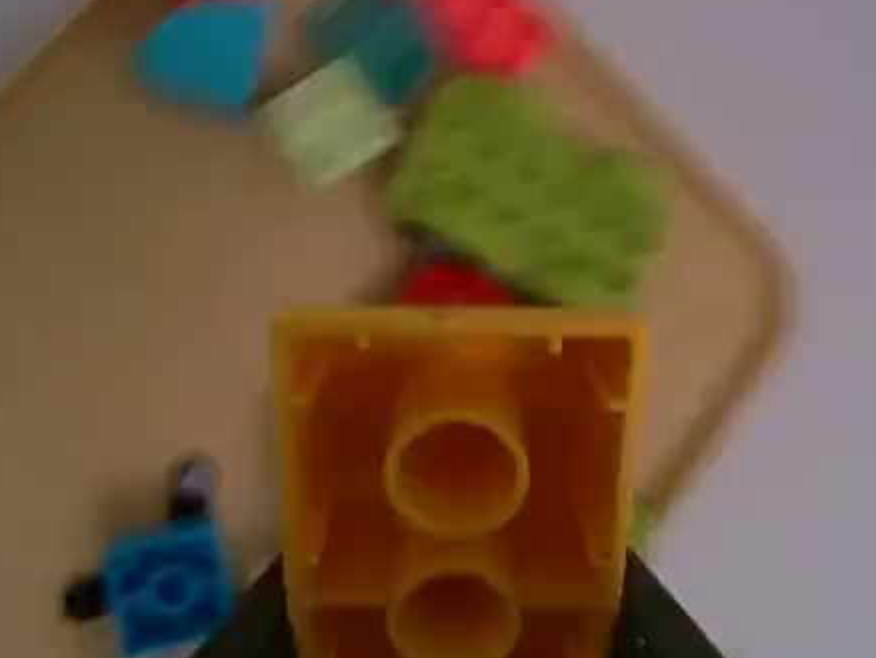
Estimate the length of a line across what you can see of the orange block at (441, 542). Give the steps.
Physical size ≈ 3.3 cm
Edges: (285, 542), (627, 542)
Size in pixels = 627 - 285 = 342 px
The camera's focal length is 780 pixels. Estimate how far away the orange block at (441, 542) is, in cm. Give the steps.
Depth = focal length * physical size / size in pixels = 780 * 3.3 / 342 = 7.5 cm
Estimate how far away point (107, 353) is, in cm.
23.5
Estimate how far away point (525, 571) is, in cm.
7.9
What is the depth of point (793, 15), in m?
0.311
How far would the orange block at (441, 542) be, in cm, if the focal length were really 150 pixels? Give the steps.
Depth = focal length * physical size / size in pixels = 150 * 3.3 / 342 = 1.4 cm
